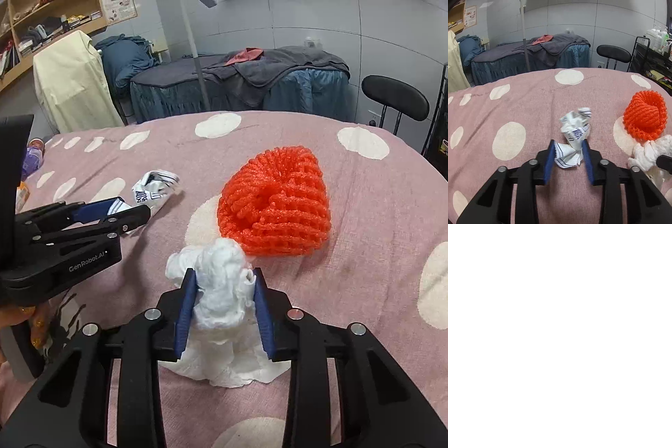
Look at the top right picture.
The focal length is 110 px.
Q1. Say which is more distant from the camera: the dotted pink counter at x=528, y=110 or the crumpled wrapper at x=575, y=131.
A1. The dotted pink counter, I'd say.

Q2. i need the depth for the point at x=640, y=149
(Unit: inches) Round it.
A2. I'd say 4 in.

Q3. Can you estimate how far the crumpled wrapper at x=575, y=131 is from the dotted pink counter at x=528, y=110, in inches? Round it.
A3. Roughly 4 in in a straight line.

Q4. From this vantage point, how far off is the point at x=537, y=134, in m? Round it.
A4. Somewhere near 0.16 m.

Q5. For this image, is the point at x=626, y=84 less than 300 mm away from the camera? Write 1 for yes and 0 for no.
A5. 1

